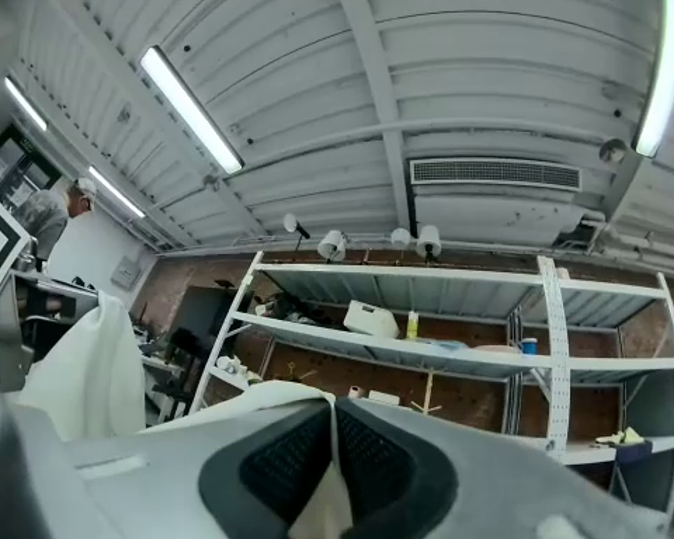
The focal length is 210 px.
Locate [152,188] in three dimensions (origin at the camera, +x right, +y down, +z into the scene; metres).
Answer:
(-2.902, -1.366, 2.678)

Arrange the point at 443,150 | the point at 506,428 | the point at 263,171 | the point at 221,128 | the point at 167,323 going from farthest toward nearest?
the point at 167,323 > the point at 263,171 > the point at 221,128 > the point at 443,150 > the point at 506,428

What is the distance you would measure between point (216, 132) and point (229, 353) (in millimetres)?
1665

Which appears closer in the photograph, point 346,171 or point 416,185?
point 416,185

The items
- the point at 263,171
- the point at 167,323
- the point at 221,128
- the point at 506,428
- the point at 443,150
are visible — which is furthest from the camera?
the point at 167,323

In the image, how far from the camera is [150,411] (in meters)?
1.830

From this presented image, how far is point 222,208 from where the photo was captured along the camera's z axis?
9.067ft

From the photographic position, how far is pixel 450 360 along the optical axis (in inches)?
33.79

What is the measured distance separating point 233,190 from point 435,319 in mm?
2601

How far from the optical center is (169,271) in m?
3.696

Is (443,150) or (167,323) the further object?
(167,323)

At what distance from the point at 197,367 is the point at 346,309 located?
1611 mm

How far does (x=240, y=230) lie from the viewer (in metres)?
3.148

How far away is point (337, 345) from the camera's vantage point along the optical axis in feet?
4.379

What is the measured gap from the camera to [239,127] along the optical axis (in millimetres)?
1671

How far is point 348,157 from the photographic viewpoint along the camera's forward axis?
174.5cm

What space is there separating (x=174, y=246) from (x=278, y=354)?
390.4 centimetres

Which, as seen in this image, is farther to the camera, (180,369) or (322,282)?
(180,369)

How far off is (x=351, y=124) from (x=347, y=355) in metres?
1.788

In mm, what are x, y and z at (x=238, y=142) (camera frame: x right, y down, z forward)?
(-940, -1246, 1818)

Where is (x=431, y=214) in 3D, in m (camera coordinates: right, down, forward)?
(0.745, -0.451, 1.596)

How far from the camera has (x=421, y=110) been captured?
1.249 meters

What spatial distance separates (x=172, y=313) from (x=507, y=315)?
13.714ft
